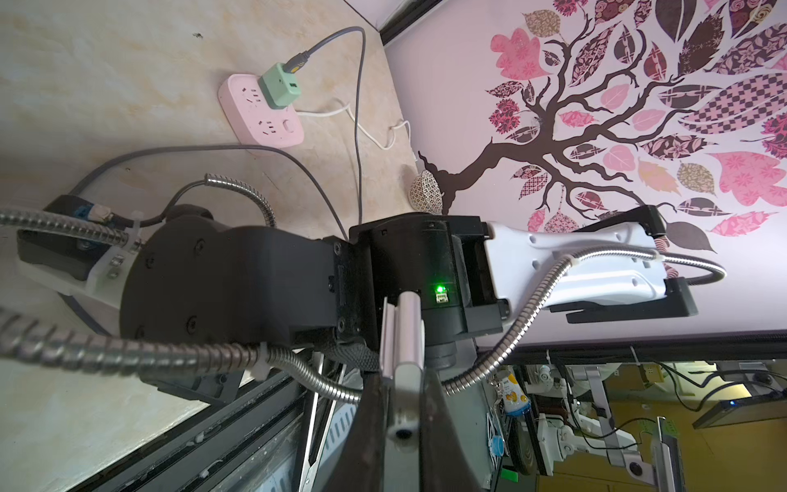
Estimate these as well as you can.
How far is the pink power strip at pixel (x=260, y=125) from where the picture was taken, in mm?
363 millimetres

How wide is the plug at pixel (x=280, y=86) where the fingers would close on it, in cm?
5.1 centimetres

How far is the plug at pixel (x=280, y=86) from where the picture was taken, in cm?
36.5 centimetres

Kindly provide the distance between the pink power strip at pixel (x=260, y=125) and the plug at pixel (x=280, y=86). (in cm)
5.5 centimetres

